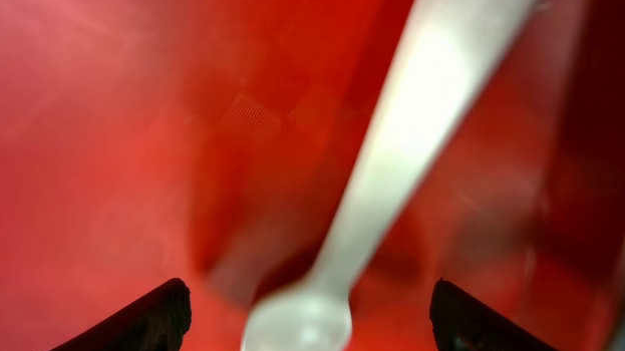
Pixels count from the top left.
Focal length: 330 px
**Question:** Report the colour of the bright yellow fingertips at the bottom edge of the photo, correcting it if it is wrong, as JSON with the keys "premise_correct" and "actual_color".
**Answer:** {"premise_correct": false, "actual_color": "black"}

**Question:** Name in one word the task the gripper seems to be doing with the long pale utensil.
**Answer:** Grasping

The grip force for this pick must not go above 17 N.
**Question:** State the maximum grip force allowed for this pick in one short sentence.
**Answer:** The maximum grip force allowed is 17 N.

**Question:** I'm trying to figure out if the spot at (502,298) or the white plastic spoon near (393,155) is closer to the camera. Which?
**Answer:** white plastic spoon near (393,155)

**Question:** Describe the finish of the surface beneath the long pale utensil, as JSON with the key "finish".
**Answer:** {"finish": "glossy"}

